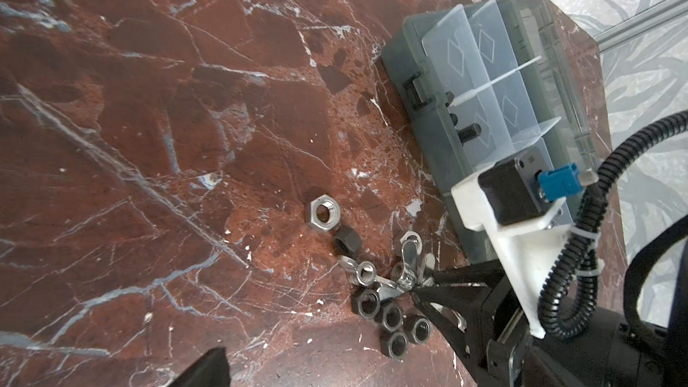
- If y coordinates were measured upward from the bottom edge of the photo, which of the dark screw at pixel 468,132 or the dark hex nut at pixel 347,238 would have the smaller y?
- The dark hex nut.
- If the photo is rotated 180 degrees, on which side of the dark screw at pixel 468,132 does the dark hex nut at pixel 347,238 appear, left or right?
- Right.
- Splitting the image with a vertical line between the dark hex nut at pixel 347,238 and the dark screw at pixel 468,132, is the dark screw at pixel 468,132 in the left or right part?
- Right.
